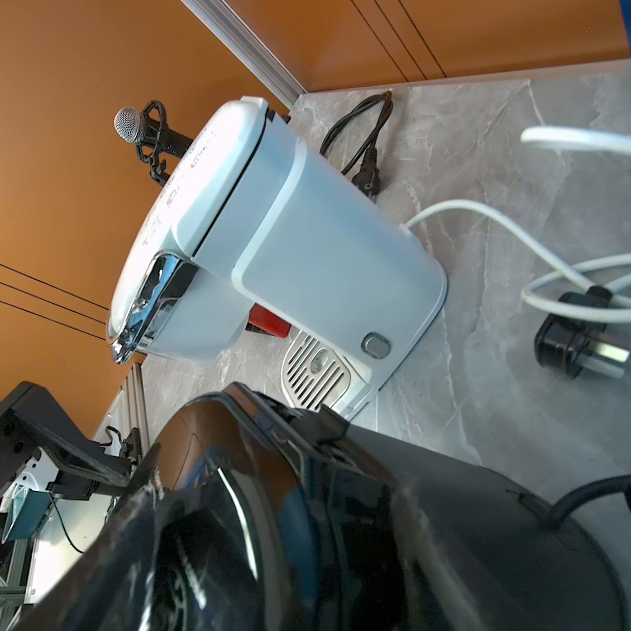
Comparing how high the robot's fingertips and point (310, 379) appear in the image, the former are lower.
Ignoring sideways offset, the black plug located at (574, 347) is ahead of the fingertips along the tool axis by 12 cm.
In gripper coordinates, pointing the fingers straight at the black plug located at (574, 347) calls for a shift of 18 cm to the right and 3 cm down.
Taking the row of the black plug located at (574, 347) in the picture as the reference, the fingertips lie below it.
